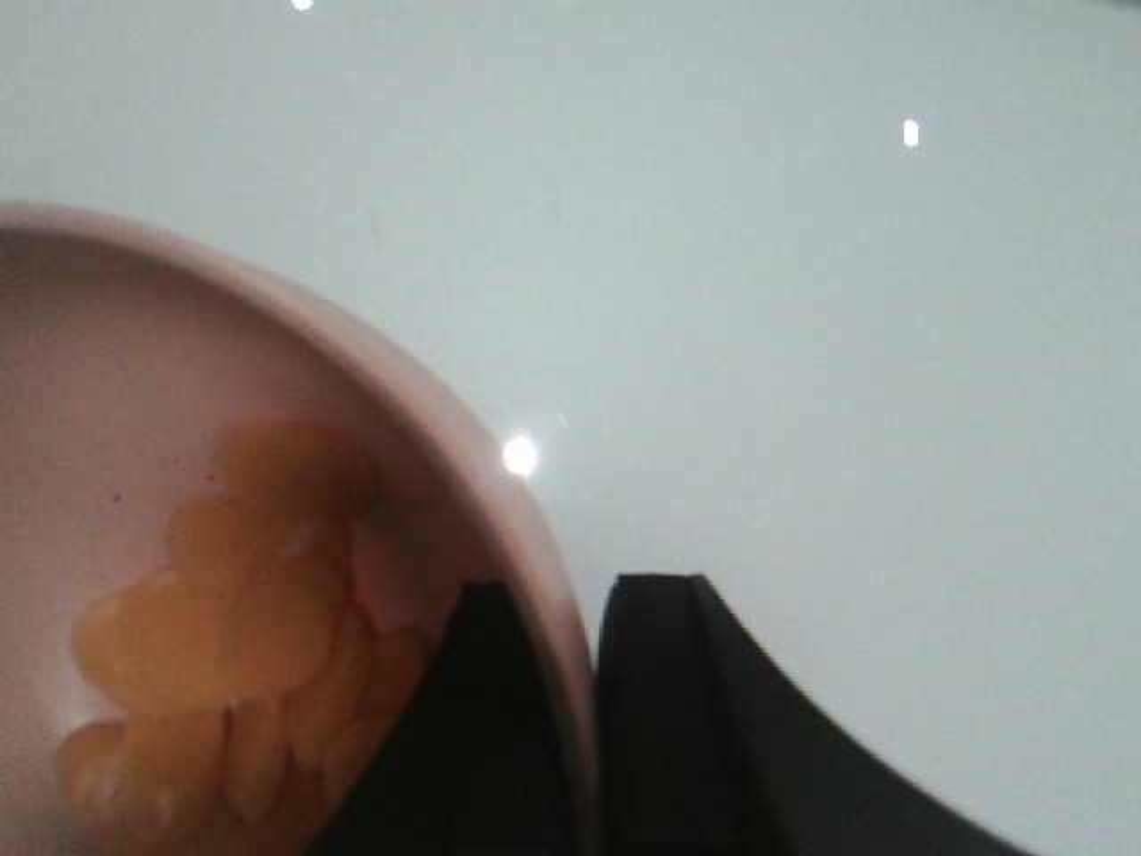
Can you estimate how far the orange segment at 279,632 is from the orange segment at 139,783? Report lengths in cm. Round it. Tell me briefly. About 3 cm, straight-line.
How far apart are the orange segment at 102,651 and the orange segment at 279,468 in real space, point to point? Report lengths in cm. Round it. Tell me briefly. Close to 4 cm.
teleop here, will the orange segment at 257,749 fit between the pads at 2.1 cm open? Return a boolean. True
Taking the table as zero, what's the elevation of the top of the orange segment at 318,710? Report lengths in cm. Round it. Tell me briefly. It reaches 16 cm.
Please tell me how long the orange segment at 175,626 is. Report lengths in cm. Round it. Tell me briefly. Maybe 2 cm.
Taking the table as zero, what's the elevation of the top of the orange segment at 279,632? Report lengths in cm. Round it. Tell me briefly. It reaches 17 cm.
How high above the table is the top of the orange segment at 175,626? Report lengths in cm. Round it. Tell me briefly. It reaches 17 cm.
